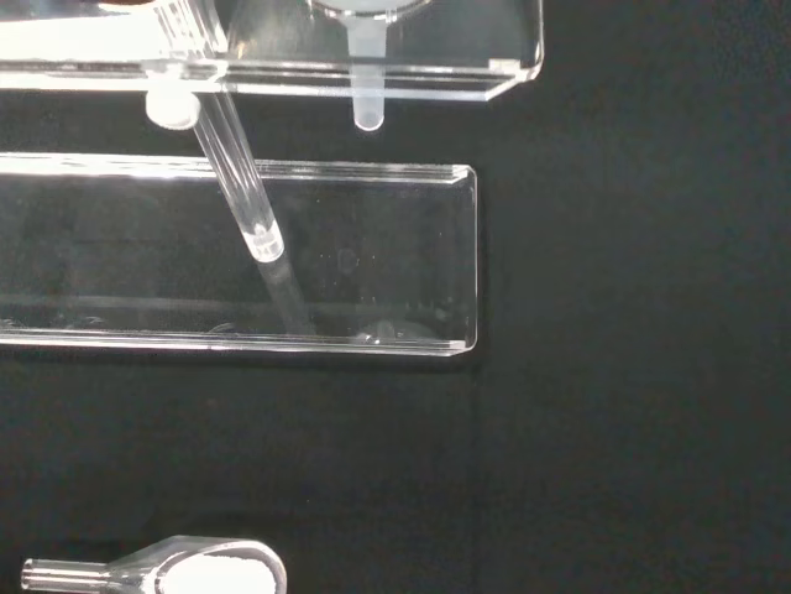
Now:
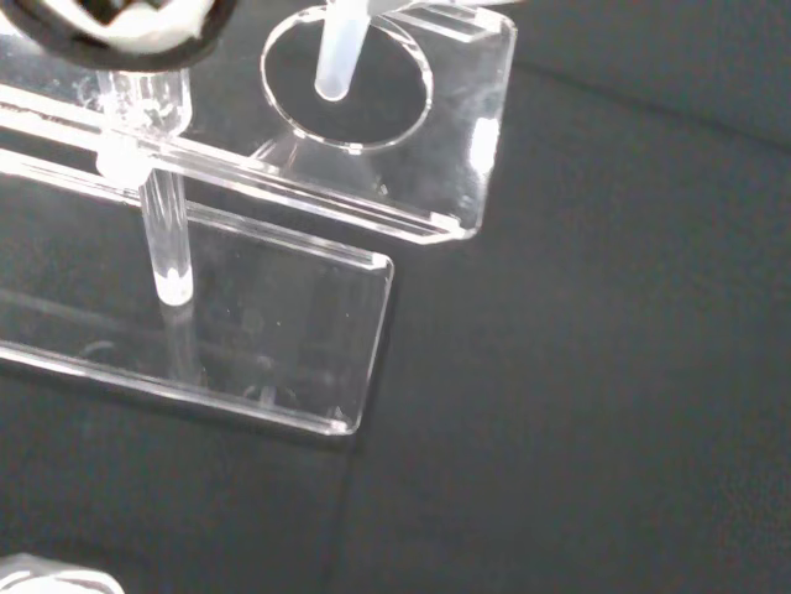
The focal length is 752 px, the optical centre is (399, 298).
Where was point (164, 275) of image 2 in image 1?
[252, 232]
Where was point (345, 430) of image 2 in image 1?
[465, 347]
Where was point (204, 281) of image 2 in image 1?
[293, 233]
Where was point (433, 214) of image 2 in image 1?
[491, 61]
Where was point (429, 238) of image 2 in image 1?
[493, 90]
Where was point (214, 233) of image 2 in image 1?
[291, 185]
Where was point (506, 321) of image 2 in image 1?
[607, 202]
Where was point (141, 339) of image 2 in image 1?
[247, 302]
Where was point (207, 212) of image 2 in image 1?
[279, 166]
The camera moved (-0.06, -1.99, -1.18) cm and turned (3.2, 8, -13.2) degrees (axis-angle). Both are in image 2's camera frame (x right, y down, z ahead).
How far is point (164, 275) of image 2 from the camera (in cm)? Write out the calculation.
Same point in image 1: (252, 232)
Lens distortion: small
Corrected for the turn = (252, 232) rotated by (-3.2, -8, 13.2) degrees = (156, 227)
Shift in y = 227 − 275 = -48 px
Pixels from centre = 227 − 298 = -71 px
Depth = (focal length × move down − pixels from centre × move ahead) / shift = (752 × (-1.99) − (-71) × (-1.18)) / (-48) = (-1496.48 − 83.78) / (-48) = -1580.26 / (-48) = 32.9 cm
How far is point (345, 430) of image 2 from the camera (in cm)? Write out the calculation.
Same point in image 1: (465, 347)
Lens distortion: small
Corrected for the turn = (465, 347) rotated by (-3.2, -8, 13.2) degrees = (343, 391)
Shift in y = 391 − 430 = -39 px
Pixels from centre = 391 − 298 = 93 px
Depth = (focal length × move down − pixels from centre × move ahead) / shift = (752 × (-1.99) − 93 × (-1.18)) / (-39) = (-1496.48 − (-109.74)) / (-39) = -1386.74 / (-39) = 35.6 cm
